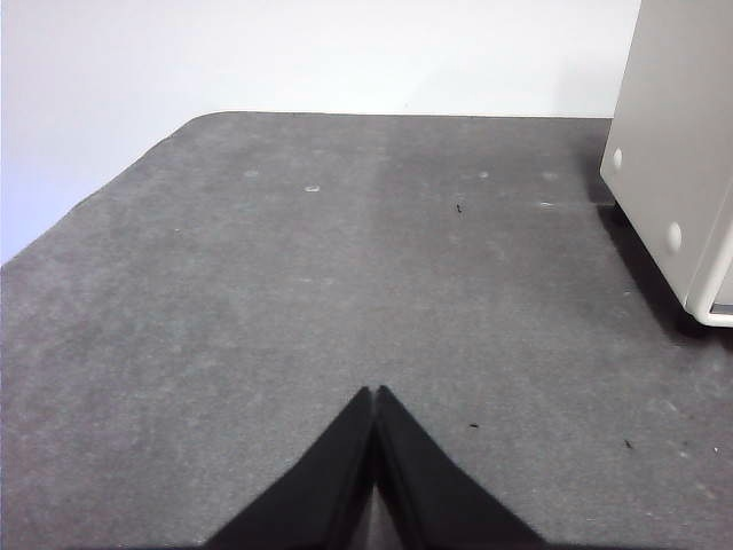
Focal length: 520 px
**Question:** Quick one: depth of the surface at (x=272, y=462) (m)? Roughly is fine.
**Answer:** 0.25 meters

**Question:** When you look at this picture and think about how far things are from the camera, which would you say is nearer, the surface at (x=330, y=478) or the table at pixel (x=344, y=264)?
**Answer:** the surface at (x=330, y=478)

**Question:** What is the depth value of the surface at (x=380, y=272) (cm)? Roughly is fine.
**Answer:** 38 centimeters

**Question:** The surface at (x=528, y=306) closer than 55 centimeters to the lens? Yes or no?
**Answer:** yes

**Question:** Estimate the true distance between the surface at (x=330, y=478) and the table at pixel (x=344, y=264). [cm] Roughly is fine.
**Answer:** 31 centimeters

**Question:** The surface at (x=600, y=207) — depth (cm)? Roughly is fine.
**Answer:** 46 centimeters

